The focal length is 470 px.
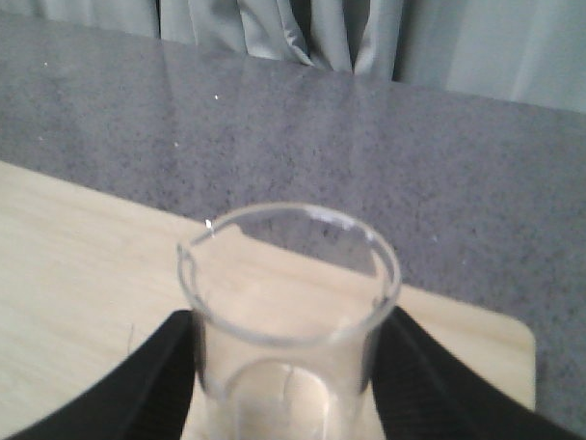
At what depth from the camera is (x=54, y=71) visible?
0.447 m

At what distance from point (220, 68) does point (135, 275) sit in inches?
13.69

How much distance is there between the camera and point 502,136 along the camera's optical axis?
1.207 feet

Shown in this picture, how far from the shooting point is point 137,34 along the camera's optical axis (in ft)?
1.905

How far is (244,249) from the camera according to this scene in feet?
0.400

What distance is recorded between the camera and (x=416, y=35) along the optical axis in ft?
1.536

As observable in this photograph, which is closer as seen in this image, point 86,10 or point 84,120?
point 84,120

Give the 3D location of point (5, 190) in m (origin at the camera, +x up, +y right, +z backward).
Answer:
(0.015, -0.142, -0.234)

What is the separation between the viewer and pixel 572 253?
0.797 ft

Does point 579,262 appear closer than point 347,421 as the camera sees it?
No

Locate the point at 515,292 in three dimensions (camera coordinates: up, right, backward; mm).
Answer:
(-33, 100, -215)

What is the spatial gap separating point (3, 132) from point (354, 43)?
329mm

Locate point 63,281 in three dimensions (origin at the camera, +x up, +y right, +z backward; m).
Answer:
(-0.023, -0.088, -0.182)

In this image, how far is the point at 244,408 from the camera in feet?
0.336

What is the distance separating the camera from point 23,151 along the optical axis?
311 mm

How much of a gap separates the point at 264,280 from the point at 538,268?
164 millimetres

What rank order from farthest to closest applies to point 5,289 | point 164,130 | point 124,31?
point 124,31, point 164,130, point 5,289

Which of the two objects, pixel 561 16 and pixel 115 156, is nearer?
pixel 115 156

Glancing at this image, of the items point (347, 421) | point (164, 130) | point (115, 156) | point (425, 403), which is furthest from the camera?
point (164, 130)

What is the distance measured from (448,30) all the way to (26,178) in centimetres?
39.5

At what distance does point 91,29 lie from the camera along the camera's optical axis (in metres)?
0.591

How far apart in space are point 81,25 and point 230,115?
35.5 centimetres

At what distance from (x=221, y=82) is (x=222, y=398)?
38.5cm
